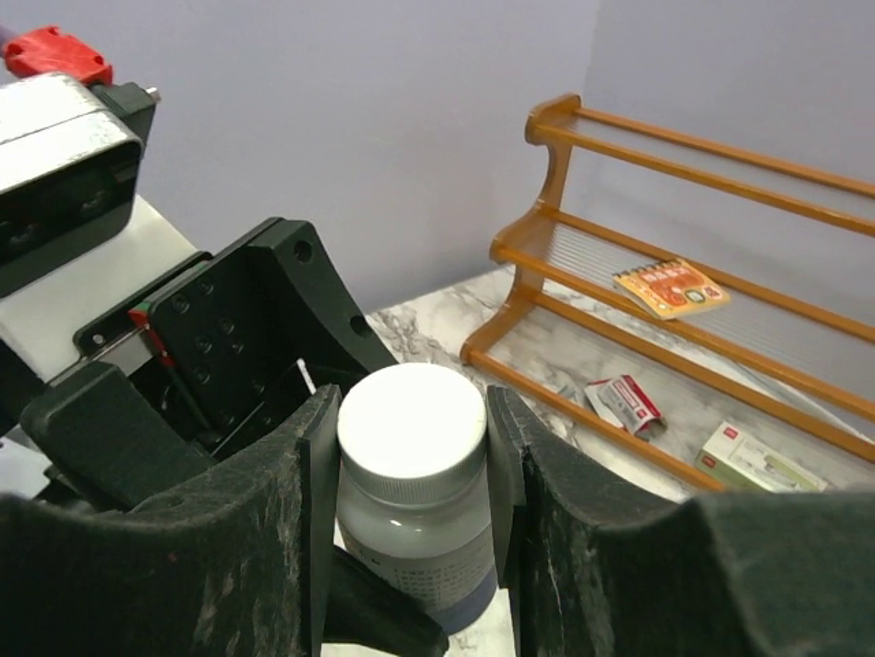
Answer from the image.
- the white cap est. width (metres): 0.037
- depth of the white cap (metres): 0.137
